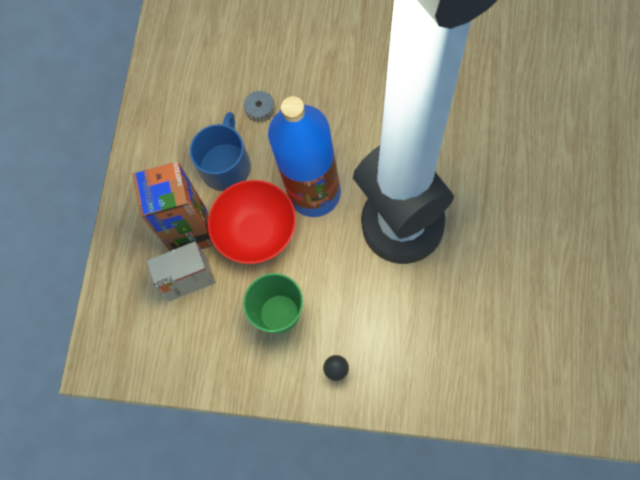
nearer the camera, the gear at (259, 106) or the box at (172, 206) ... the box
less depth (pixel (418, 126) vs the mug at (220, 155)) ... pixel (418, 126)
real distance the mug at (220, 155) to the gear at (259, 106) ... 0.11 metres
